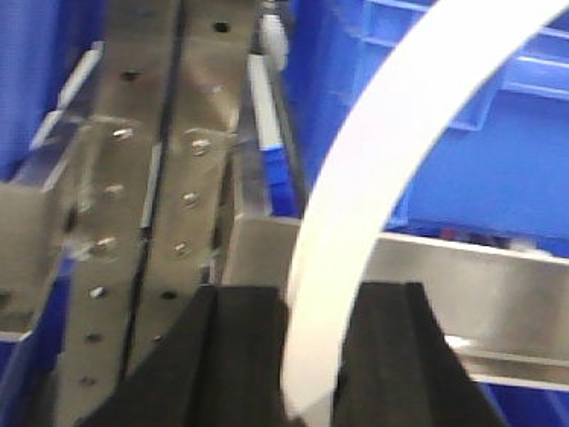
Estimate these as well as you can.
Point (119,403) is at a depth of 0.09 m.
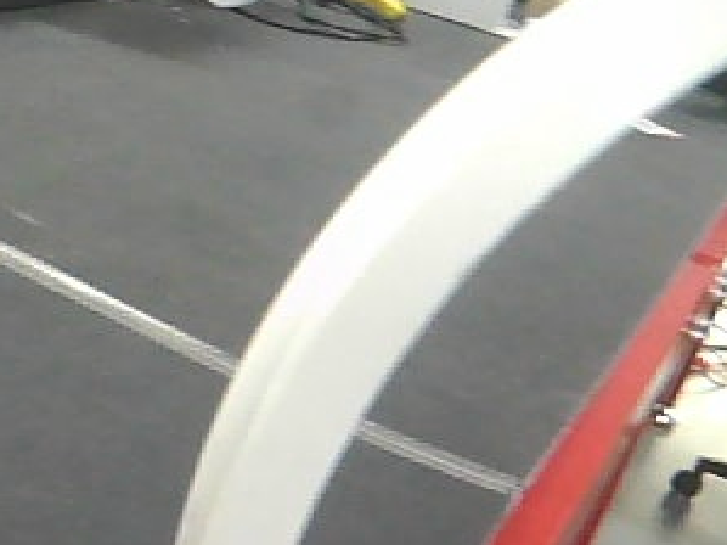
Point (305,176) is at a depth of 1.23 m.
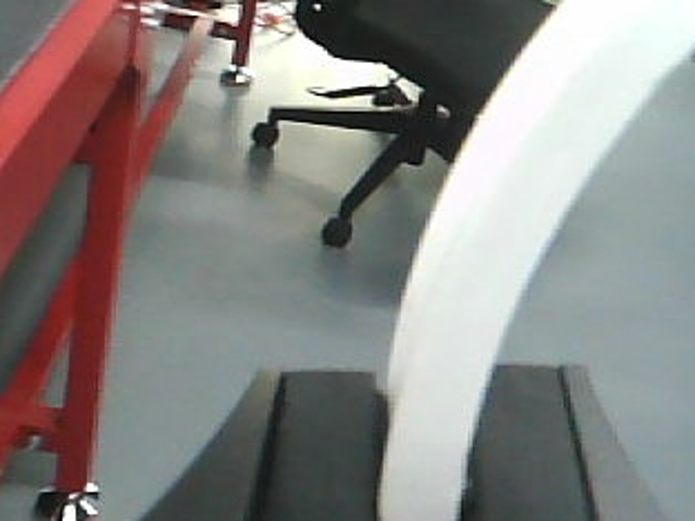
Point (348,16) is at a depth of 1.97 m.
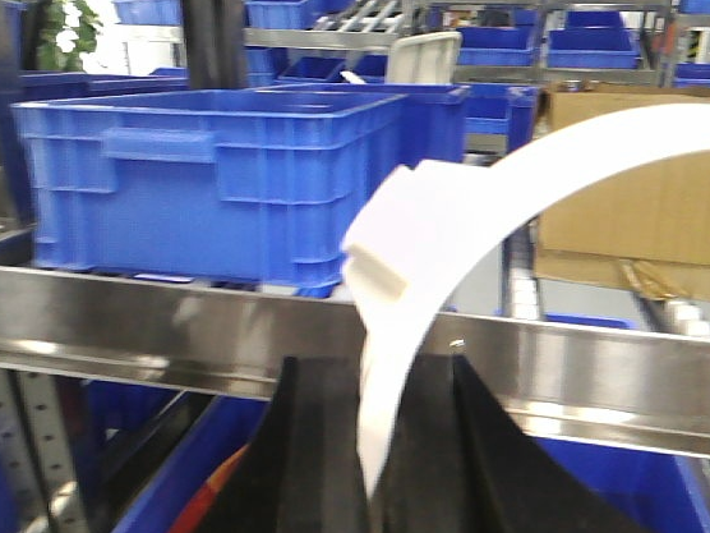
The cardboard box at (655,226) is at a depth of 0.60 m.
